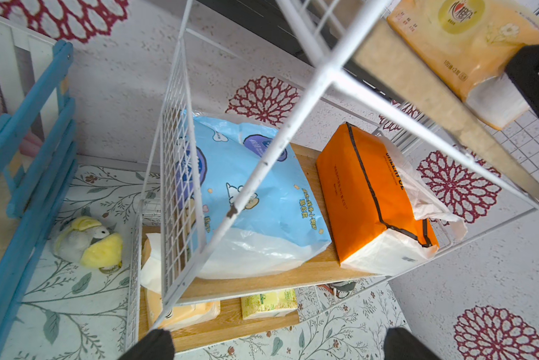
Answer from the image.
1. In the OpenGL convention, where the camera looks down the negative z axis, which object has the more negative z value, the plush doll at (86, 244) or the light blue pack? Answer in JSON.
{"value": "the plush doll"}
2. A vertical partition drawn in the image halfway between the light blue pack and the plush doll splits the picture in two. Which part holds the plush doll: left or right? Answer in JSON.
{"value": "left"}
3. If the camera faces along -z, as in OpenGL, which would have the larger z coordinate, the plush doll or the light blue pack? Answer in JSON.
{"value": "the light blue pack"}
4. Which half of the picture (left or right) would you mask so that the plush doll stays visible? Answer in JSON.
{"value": "right"}
